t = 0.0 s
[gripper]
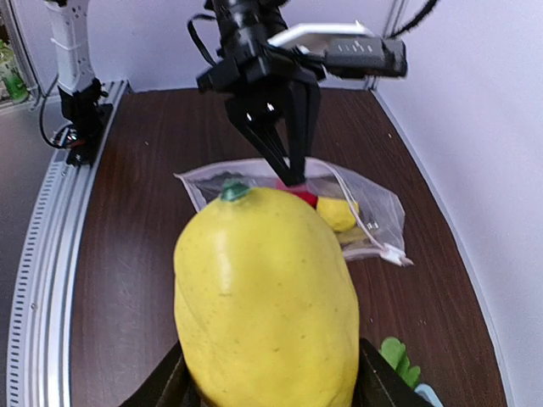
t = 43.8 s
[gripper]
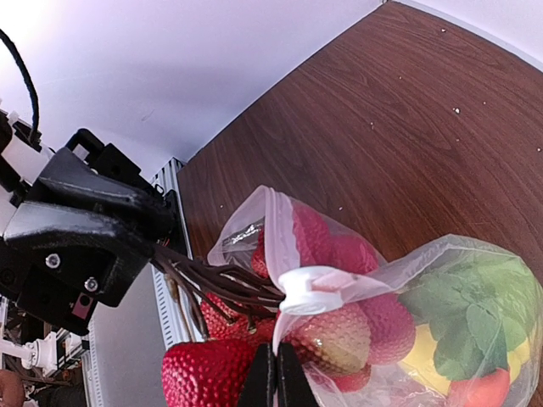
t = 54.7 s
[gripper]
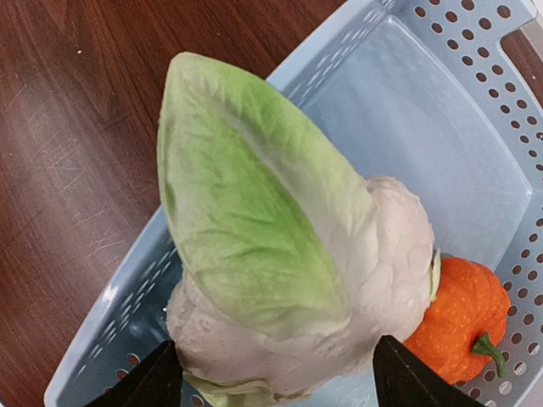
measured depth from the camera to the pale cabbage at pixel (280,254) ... 6.6 cm
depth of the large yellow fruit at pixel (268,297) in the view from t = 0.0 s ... 5.8 cm
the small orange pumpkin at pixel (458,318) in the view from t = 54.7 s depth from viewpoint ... 11.9 cm
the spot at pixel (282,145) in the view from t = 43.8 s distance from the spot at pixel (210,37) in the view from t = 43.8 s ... 29.1 cm
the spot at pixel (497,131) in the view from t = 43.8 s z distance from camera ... 31.1 cm
